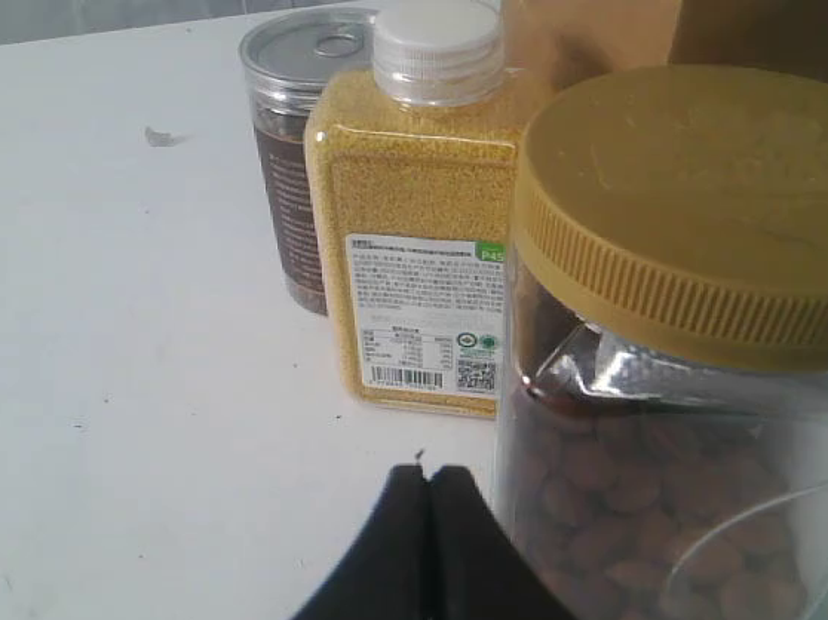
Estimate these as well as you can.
Which is farther from the robot gripper's fingertips: the cap near (438, 48), or the jar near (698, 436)?
Answer: the cap
Given that the jar won't move, must the bottle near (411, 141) go left or right to reach it?
Answer: right
Up or down in the image: which way must the bottle move to reach the jar?
Answer: down
Would the fingertips stop short of the bottle with the gripper advancing 7.6 cm?
Answer: yes
